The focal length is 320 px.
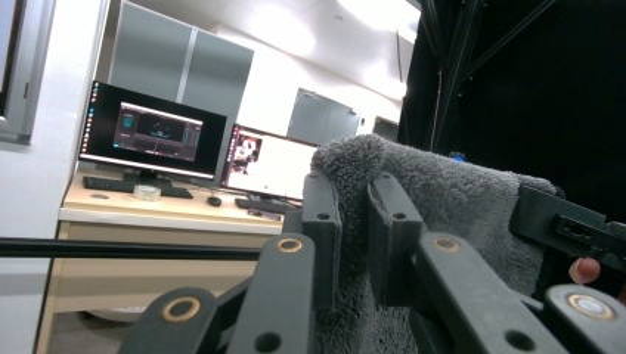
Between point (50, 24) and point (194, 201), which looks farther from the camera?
point (194, 201)

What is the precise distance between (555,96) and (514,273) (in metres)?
1.338

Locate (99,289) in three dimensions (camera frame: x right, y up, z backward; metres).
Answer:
(-0.818, -0.432, -1.216)

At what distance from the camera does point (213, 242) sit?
4.495 feet

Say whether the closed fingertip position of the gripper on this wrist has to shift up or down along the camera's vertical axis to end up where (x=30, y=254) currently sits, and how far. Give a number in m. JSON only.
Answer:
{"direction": "down", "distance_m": 0.188}

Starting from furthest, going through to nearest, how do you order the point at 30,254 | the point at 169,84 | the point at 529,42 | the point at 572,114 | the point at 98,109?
the point at 169,84 → the point at 98,109 → the point at 529,42 → the point at 572,114 → the point at 30,254

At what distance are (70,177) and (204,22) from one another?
375.3 centimetres

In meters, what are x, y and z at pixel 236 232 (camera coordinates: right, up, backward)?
(-0.338, -0.244, -1.416)

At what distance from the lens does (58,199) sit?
41.63 inches

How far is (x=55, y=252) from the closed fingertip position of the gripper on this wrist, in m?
1.004

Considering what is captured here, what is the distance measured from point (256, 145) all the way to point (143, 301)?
3.039 feet

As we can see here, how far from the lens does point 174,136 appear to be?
1609mm

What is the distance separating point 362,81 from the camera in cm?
591.0

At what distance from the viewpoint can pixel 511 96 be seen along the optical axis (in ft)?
4.344

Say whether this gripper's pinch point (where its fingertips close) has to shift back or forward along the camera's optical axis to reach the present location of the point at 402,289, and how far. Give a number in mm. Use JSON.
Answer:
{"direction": "back", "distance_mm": 45}

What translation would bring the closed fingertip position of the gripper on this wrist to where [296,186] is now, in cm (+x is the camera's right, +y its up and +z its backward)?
(-11.5, -4.9, -182.4)

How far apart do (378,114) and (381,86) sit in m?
0.596

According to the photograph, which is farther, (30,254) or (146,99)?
(146,99)

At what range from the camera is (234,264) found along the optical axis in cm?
150.3

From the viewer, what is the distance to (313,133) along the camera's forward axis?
18.696ft

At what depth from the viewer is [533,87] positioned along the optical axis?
124.7cm

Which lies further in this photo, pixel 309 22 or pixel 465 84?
pixel 309 22

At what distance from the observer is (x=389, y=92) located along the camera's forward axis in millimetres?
6315

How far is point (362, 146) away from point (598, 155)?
136.8cm

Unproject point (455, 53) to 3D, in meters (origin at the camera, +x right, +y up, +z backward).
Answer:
(0.652, 0.567, -1.464)

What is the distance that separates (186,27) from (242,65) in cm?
35.3

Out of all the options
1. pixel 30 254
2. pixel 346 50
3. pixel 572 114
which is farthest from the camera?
pixel 346 50
